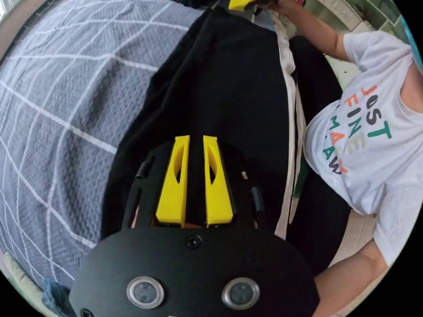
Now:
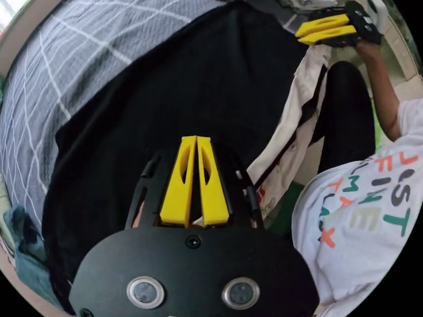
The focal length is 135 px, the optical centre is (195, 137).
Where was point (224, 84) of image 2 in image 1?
[242, 72]
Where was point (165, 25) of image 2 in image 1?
[165, 34]
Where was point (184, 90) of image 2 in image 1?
[220, 81]
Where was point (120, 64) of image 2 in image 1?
[141, 71]
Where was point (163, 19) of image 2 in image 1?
[159, 29]
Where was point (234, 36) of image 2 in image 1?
[227, 37]
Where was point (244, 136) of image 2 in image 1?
[272, 102]
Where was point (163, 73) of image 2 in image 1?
[194, 72]
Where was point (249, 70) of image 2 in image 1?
[251, 60]
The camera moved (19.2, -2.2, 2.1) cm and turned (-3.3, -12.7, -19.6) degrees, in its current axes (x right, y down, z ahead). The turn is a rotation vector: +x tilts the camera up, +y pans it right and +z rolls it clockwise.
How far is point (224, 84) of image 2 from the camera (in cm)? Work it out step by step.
In image 1: (242, 72)
Lens distortion: too large to triangulate
Estimated depth ≈ 25.9 cm
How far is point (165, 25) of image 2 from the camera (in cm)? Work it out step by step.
In image 1: (165, 34)
Lens distortion: too large to triangulate
Estimated depth ≈ 31.6 cm
